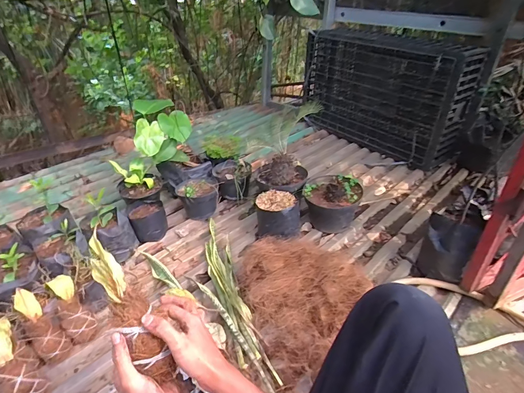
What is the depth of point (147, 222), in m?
1.194
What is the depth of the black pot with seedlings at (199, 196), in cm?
133.6
